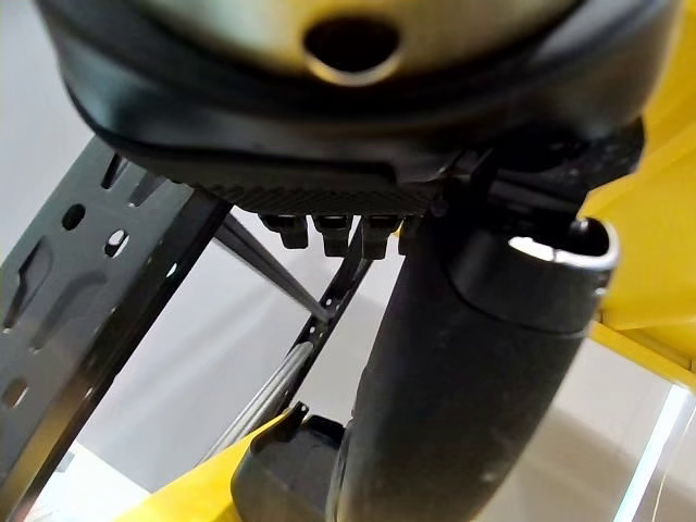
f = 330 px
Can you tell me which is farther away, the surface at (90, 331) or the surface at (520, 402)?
surface at (90, 331)
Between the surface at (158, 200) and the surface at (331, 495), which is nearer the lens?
surface at (331, 495)
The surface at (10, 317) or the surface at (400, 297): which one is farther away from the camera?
surface at (10, 317)
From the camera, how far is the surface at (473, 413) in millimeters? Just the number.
64
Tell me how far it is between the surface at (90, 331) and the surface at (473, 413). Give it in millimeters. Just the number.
148
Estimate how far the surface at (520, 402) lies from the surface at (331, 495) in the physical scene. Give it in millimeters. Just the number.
67
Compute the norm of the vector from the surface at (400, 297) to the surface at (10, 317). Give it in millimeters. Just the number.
181
